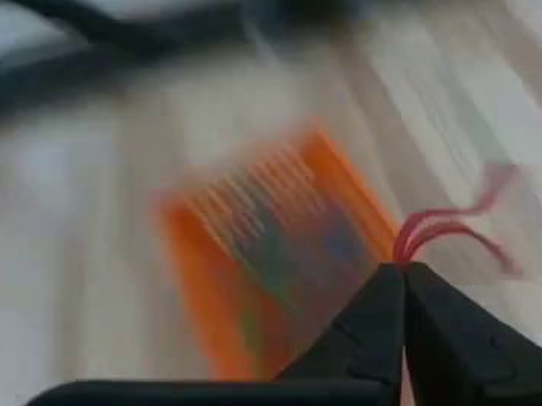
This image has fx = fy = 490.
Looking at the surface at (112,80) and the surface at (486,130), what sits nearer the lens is the surface at (486,130).
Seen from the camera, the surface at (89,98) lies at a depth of 48.3 cm.
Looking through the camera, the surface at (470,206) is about 31.0 cm away.
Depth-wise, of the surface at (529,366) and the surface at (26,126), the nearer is the surface at (529,366).
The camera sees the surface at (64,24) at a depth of 43.1 cm.
